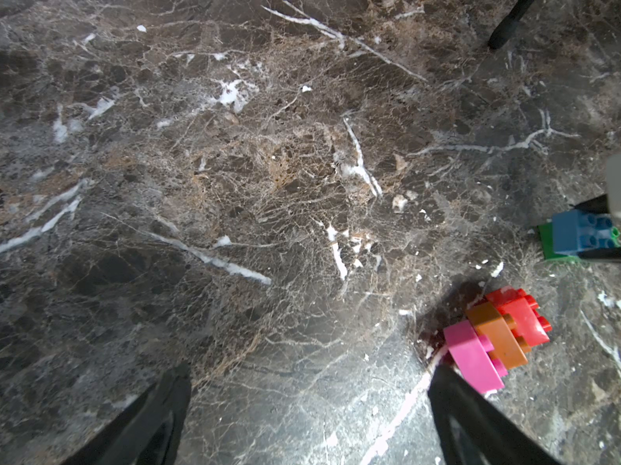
The off-center distance of the blue brick @ (581,230) from the gripper centerline is 8.6in right.
Moving straight along its axis, the tool tip reaches the level of the blue brick @ (581,230) after 4.8in.
Seen from the wrist camera, the lego @ (469,346) is offset from the fingertips by 4.3in right.
To be level with the lego @ (469,346), the gripper must still advance 2.4in.
I need to move sideways to line up with the orange brick @ (487,320), and the move is 4.9in right.
Judging by eye, the orange brick @ (487,320) is 7.1in from the camera.
